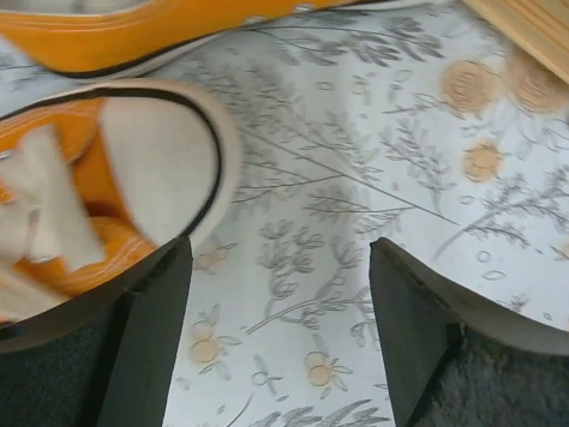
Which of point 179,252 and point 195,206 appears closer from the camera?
point 179,252

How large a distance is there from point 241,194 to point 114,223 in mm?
68

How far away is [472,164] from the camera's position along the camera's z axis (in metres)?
0.238

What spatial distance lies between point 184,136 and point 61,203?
50mm

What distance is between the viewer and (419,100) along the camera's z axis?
23.4cm

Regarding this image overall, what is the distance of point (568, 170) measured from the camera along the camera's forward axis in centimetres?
24.4

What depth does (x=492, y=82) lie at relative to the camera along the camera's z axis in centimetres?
23.7

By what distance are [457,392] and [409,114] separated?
0.179 m

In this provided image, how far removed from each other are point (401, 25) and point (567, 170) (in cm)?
11.5

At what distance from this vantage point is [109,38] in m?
0.172

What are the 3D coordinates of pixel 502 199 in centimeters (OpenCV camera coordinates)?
(11.2, -0.7, 24.1)

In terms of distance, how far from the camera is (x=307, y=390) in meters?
0.234

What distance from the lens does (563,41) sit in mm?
224

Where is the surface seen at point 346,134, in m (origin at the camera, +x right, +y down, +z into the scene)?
(0.030, -0.039, 0.230)

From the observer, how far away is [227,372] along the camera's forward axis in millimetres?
229

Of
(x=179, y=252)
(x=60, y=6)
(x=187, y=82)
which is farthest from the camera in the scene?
(x=187, y=82)

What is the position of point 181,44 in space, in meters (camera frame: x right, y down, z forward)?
(-0.042, -0.068, 0.186)

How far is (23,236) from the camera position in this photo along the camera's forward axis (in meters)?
0.169

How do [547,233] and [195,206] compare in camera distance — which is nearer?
[195,206]

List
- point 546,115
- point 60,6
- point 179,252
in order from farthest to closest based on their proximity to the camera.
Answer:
point 546,115, point 60,6, point 179,252

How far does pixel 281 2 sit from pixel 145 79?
0.060m

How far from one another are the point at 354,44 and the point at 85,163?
13.9cm

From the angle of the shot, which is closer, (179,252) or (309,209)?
(179,252)
